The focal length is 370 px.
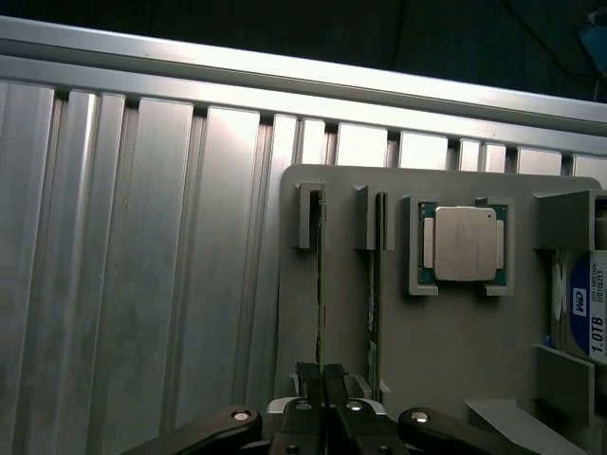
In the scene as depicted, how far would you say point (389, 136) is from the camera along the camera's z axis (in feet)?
0.775

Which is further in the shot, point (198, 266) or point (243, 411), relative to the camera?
point (198, 266)

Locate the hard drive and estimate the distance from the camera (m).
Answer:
[590, 313], 0.199 m

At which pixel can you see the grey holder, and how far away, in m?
(455,379), 0.225 m

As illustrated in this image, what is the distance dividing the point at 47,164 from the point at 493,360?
291 millimetres

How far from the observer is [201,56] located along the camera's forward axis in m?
0.223

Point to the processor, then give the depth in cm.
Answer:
[465,242], 21.4 cm

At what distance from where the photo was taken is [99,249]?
21.6 centimetres

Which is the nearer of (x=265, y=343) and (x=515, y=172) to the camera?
(x=265, y=343)

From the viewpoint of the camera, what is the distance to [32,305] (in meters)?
0.211

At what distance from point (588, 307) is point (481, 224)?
0.232ft

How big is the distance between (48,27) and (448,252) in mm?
264

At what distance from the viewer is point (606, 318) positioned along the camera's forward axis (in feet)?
0.624

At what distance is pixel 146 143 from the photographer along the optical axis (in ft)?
0.719

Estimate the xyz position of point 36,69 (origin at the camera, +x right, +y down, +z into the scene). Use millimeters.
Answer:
(-154, -94, 213)

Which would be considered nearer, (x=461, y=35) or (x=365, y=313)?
(x=365, y=313)

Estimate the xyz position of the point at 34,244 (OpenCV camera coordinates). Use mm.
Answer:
(-154, 7, 212)

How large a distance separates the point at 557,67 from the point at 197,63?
1364mm

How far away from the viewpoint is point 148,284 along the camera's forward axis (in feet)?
0.713

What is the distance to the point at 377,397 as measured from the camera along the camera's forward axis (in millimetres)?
197
